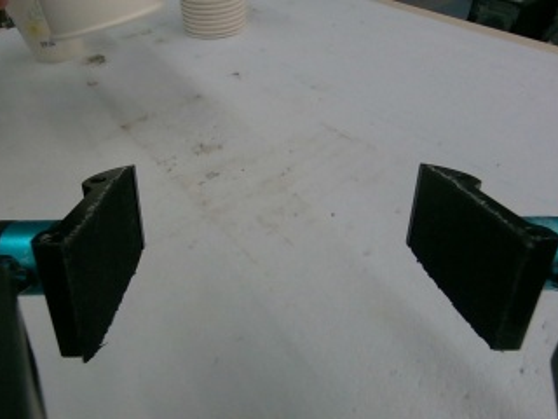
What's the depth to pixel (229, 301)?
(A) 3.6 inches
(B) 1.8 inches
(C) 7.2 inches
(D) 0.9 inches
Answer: (C) 7.2 inches
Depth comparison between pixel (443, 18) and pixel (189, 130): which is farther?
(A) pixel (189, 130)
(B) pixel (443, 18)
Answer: (B) pixel (443, 18)
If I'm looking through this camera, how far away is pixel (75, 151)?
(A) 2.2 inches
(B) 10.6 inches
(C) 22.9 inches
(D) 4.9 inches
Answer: (B) 10.6 inches
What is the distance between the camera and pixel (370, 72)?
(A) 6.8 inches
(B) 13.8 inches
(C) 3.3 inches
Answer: (B) 13.8 inches
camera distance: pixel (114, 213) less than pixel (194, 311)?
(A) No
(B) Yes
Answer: (B) Yes
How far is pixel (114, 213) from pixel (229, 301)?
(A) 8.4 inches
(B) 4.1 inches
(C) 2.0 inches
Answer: (B) 4.1 inches
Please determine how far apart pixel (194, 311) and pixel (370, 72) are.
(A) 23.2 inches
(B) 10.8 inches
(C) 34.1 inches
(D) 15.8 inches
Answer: (B) 10.8 inches
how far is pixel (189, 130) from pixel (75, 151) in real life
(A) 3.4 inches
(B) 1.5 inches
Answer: (A) 3.4 inches
